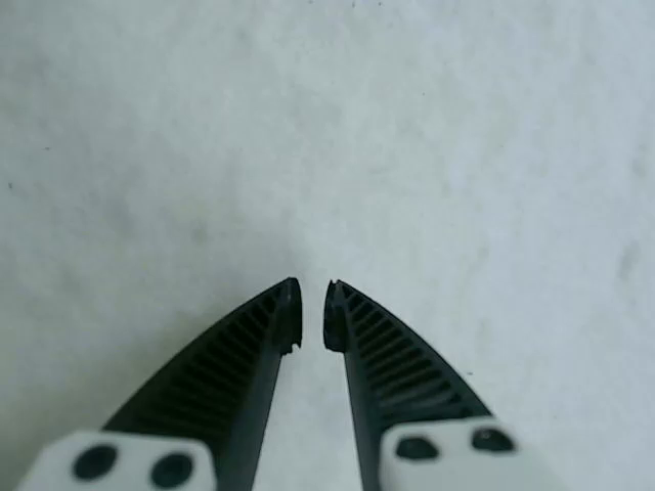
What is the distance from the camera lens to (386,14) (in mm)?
169

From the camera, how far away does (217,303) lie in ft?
0.497

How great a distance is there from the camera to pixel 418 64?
0.170 metres

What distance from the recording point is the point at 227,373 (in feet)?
0.307

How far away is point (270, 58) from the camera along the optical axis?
0.161 m

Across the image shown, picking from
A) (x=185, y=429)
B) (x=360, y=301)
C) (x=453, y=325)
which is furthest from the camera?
(x=453, y=325)

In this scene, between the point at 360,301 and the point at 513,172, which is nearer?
the point at 360,301

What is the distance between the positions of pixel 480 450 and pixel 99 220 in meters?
0.126

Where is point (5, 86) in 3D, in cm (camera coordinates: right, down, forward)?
(-10.1, -4.8, 13.9)

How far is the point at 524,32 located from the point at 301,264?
128mm

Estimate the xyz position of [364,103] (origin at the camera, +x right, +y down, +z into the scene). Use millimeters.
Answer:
(9, -51, 166)

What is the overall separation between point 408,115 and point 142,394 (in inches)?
5.00

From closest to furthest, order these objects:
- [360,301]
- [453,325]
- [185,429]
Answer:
[185,429], [360,301], [453,325]

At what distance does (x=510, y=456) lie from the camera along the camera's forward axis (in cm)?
8.0

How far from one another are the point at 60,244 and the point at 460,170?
13.7 centimetres

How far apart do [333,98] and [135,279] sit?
0.297 feet

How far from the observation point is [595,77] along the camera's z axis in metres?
0.192

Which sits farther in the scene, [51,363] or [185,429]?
[51,363]

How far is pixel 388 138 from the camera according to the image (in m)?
0.167

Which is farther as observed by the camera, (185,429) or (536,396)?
(536,396)

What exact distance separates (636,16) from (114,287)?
23.6cm

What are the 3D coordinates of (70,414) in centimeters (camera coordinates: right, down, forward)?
(-8.1, 5.1, 14.0)

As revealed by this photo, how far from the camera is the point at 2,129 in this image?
0.455ft
